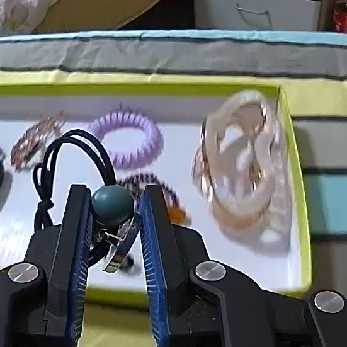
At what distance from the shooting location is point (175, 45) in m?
0.357

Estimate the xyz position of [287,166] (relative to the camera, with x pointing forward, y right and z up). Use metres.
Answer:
(0.240, 0.072, 0.003)

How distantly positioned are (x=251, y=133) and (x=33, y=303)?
185 mm

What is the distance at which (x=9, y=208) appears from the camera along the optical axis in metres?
0.245

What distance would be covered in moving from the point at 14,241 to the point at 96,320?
2.95 inches

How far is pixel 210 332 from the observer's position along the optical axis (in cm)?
7.3

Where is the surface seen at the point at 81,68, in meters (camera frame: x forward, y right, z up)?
(0.345, -0.085, 0.097)

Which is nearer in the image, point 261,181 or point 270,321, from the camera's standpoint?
point 270,321

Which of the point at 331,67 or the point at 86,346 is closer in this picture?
the point at 86,346

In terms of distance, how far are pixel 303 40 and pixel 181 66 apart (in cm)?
13.0

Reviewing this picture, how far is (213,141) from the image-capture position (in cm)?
22.3

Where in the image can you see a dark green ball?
[113, 205]

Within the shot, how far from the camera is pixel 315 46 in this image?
0.348 m

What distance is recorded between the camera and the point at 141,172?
26.1cm

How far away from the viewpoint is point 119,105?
0.287m

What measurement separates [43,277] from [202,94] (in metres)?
0.219

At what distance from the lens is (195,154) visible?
0.888ft
